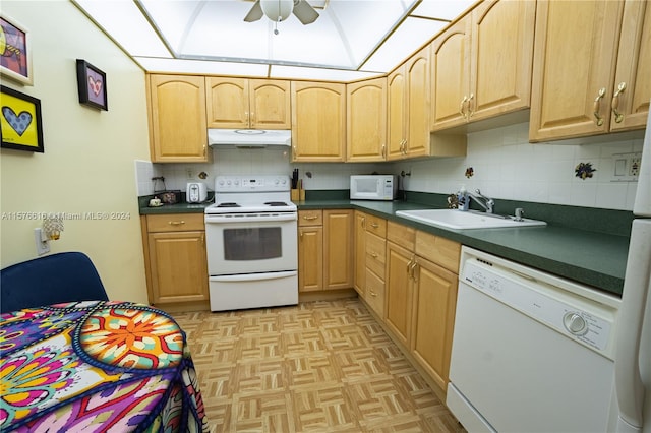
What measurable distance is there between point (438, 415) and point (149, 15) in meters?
3.01

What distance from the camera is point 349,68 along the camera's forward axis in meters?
2.79

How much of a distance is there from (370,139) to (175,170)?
6.54 ft

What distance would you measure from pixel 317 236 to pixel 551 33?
2053 mm

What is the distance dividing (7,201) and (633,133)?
97.1 inches

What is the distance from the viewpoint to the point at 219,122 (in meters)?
2.68

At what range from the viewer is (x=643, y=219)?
62 centimetres

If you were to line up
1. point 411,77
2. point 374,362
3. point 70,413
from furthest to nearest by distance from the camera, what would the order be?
point 411,77 → point 374,362 → point 70,413

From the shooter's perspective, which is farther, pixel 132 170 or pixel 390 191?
pixel 390 191

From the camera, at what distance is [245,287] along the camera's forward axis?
8.41 ft

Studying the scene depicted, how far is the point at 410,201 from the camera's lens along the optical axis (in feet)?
9.25

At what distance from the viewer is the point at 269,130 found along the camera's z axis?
109 inches

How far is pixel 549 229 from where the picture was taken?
1.42 metres

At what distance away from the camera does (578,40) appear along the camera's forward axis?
1.09 meters

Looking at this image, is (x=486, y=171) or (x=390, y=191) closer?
(x=486, y=171)

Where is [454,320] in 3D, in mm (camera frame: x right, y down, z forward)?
(610, 494, 1356)

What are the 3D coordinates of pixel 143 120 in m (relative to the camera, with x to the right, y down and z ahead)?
(-1.58, -0.84, 2.50)

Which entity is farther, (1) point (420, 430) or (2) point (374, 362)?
(2) point (374, 362)

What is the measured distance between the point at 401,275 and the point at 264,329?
118 centimetres

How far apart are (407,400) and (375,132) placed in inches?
85.4

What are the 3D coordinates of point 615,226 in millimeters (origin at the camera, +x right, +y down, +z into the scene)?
(1272, 42, 1254)

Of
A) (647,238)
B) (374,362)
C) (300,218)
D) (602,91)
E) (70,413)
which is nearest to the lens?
(70,413)

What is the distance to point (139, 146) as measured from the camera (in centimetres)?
242
